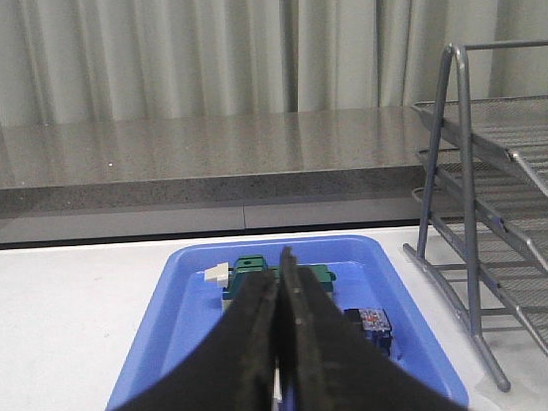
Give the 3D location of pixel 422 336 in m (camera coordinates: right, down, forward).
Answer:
(0.128, 0.112, 0.425)

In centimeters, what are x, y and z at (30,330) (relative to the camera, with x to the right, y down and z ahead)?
(-25.9, 13.2, 52.9)

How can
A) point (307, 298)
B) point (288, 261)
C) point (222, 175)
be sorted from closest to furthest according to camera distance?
point (307, 298) → point (288, 261) → point (222, 175)

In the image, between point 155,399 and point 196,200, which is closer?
point 155,399

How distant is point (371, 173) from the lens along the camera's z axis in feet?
2.31

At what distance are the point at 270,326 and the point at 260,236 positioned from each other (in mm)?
635

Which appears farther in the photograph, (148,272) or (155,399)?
(148,272)

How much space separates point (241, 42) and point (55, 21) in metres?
0.46

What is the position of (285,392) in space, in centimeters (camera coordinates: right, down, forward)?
(0.2, 3.9, 10.3)

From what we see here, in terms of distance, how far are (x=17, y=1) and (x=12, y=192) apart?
2.461 feet

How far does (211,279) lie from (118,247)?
25.2cm

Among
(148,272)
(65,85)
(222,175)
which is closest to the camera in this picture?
(148,272)

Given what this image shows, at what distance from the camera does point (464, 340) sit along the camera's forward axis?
1.528 feet

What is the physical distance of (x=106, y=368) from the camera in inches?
18.07

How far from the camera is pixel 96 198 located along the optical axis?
28.15 inches

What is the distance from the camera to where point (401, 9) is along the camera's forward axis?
1.22 m

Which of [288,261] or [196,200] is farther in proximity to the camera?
[196,200]

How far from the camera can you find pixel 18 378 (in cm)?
45.3

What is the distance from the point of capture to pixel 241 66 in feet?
4.17

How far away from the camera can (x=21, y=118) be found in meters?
1.28

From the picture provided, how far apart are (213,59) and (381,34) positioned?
1.459ft

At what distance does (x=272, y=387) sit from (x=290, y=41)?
50.08 inches

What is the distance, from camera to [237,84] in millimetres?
1276
